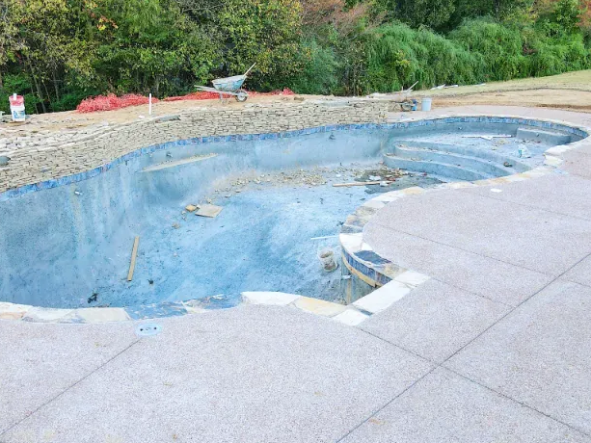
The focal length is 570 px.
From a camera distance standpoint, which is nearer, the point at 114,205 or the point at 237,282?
the point at 237,282

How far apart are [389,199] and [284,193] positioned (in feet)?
15.7

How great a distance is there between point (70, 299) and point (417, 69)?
594 inches

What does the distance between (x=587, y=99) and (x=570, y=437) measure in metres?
14.6

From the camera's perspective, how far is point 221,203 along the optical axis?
36.9 ft

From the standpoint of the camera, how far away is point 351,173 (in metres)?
12.6

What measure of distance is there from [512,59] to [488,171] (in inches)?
548

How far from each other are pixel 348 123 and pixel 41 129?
6.68 metres

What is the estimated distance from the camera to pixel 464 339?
402cm

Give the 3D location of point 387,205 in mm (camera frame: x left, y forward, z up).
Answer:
(-1073, 6750, 186)

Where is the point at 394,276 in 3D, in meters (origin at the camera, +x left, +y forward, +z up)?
(-0.85, 4.94, -0.48)

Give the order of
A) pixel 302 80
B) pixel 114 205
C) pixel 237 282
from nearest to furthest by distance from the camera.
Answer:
pixel 237 282
pixel 114 205
pixel 302 80

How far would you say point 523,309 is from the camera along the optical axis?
4.43 m

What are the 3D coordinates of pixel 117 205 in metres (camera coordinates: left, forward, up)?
(3.27, 10.24, 0.29)

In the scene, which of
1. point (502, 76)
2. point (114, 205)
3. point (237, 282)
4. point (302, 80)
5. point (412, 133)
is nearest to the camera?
point (237, 282)

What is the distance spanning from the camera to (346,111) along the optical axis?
1325 centimetres

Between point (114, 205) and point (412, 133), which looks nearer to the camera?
point (114, 205)

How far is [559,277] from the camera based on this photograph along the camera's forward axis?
495 cm

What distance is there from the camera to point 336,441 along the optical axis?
2995 millimetres

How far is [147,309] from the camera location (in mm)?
4431

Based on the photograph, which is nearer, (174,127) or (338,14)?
(174,127)

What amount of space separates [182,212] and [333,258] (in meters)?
4.01

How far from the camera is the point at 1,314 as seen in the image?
435 cm
